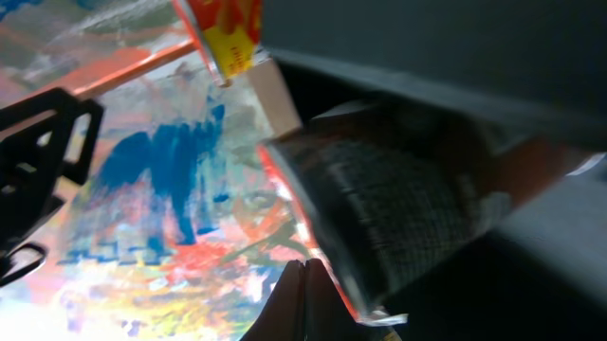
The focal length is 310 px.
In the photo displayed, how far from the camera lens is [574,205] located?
0.121 metres

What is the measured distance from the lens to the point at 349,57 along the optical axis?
0.069 m

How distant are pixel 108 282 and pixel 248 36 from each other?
1.388 metres

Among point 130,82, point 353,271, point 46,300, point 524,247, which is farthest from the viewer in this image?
point 46,300

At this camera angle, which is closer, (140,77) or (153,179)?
(140,77)

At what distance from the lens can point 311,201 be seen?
0.084 m

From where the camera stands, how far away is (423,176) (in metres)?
0.087

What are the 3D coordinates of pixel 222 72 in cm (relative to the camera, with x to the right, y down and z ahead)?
(-5.2, -6.4, 20.4)

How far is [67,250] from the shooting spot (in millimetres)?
1132

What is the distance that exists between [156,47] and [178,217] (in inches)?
24.80

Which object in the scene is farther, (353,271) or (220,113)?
(220,113)

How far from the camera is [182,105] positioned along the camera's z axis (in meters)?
1.056

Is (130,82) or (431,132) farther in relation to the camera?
(130,82)

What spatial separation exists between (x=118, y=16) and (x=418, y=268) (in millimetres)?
1089

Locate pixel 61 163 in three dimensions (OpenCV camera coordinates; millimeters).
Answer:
(-151, -3, 192)

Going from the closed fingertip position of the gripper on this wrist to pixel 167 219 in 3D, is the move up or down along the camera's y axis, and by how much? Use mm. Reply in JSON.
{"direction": "down", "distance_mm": 163}

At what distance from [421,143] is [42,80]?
3.824 feet

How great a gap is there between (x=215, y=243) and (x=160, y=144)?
1.601 ft

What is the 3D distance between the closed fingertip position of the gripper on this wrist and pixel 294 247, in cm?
140.0

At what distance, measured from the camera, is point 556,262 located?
0.476ft

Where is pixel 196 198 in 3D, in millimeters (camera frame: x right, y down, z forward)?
(-408, 116, 1209)

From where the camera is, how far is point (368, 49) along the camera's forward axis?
6.4cm

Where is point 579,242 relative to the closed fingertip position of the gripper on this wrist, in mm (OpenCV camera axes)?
(116, -4, 33)

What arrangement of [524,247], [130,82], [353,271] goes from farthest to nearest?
1. [130,82]
2. [524,247]
3. [353,271]

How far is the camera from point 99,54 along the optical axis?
36.04 inches

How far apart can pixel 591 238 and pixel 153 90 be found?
1.109m

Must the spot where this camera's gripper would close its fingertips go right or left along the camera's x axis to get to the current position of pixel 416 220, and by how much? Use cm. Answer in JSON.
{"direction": "right", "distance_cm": 3.3}
